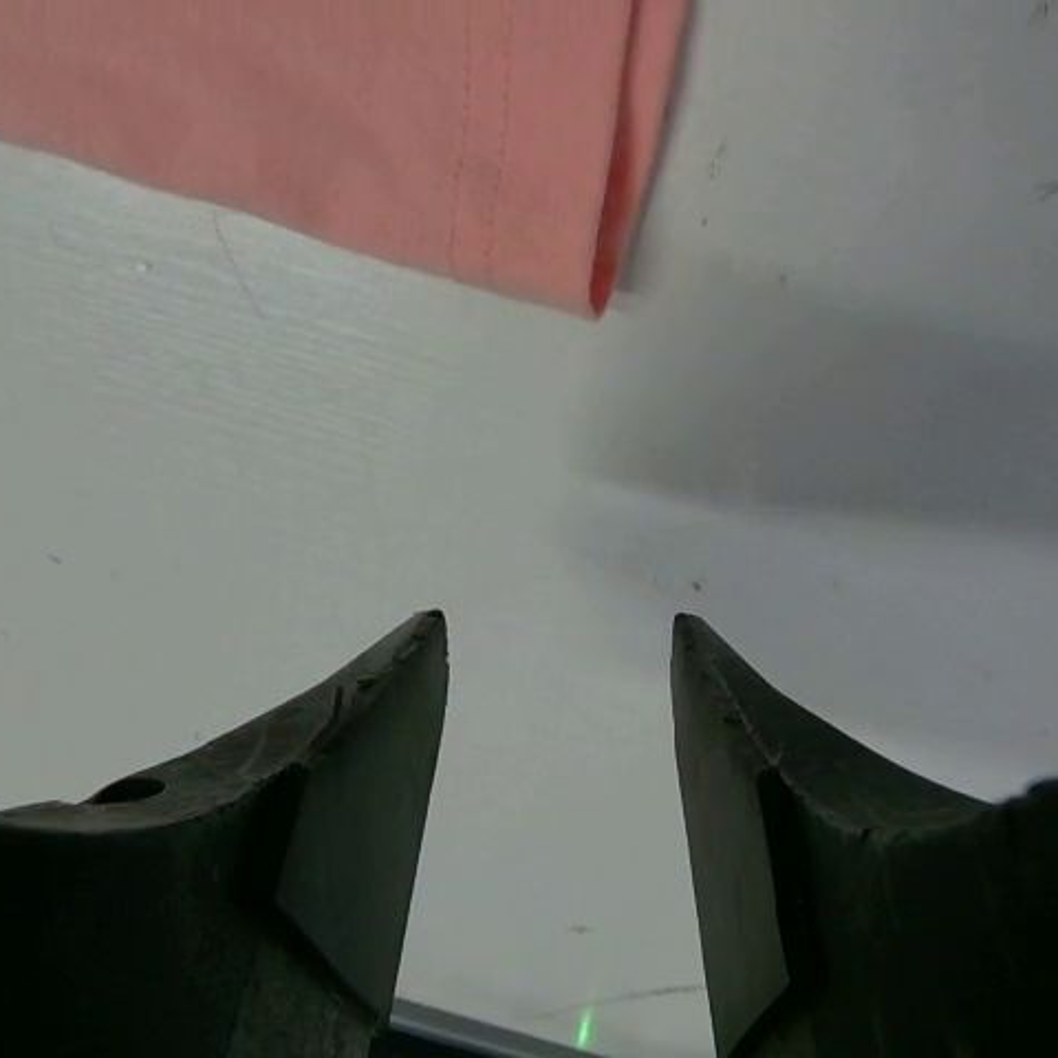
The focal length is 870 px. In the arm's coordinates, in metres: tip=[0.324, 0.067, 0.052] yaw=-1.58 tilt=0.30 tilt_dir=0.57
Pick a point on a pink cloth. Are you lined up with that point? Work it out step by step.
Pink cloth: pixel (468, 142)
Where the gripper would land: (596, 497)
Offset right in the image: about -0.020 m
Offset up in the image: about 0.071 m
Image right, in the arm's axes = (cos(yaw), sin(yaw)) = (cos(-1.58), sin(-1.58)) = (-0.009, -1.000)
Image up, in the arm's axes = (-sin(yaw), cos(yaw)) = (1.000, -0.009)
Move = offset right * image right + offset up * image up = -0.020 * (-0.009, -1.000) + 0.071 * (1.000, -0.009) = (0.071, 0.019) m
New position = tip + move = (0.324, 0.067) + (0.071, 0.019) = (0.395, 0.086) m
Distance to move = sqrt(0.071^2 + 0.019^2) = 0.073 m
Lined up (within 0.02 m)? 0.073 >= 0.02, so no
